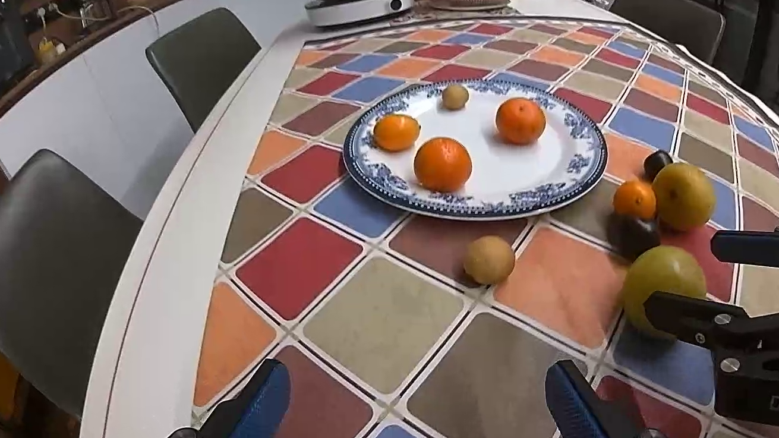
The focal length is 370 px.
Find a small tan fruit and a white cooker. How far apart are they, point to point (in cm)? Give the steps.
Small tan fruit: pixel (489, 259), depth: about 18.9 cm
White cooker: pixel (360, 5), depth: about 59.2 cm
Difference in the image plane: about 54.2 cm
Depth difference = 59.2 - 18.9 = 40.3 cm
Distance = sqrt(difference in the image plane^2 + depth difference^2) = sqrt(54.2^2 + 40.3^2) = 67.5 cm
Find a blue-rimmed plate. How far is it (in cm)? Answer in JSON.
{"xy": [586, 160], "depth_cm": 25.0}
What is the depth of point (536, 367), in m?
0.169
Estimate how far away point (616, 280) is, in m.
0.194
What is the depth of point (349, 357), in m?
0.184
